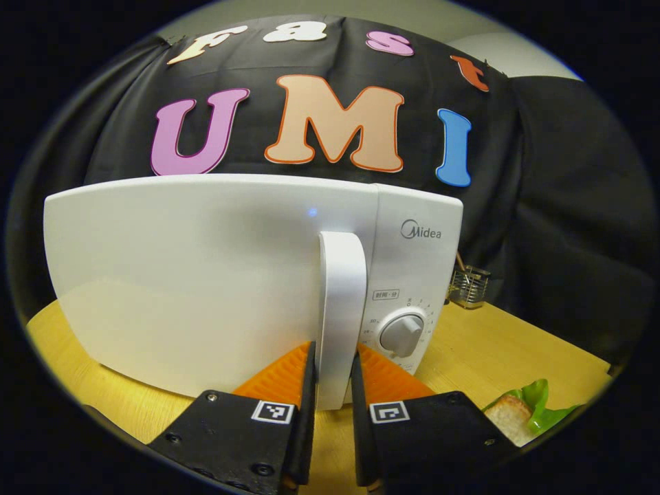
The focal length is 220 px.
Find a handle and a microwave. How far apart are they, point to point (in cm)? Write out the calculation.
Handle: at (342, 302), depth ≈ 10.2 cm
Microwave: at (210, 275), depth ≈ 11.5 cm
Gap across the image ≈ 7.8 cm
Depth gap = 11.5 − 10.2 = 1.3 cm
Straight-line distance = √(gap across the image² + depth gap²) = √(7.8² + 1.3²) = 7.9 cm
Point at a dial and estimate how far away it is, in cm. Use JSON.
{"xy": [402, 335], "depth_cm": 14.1}
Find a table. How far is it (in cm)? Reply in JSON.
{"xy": [485, 350], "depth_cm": 27.6}
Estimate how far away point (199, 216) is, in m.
0.106
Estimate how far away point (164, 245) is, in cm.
10.6
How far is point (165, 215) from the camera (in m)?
0.101
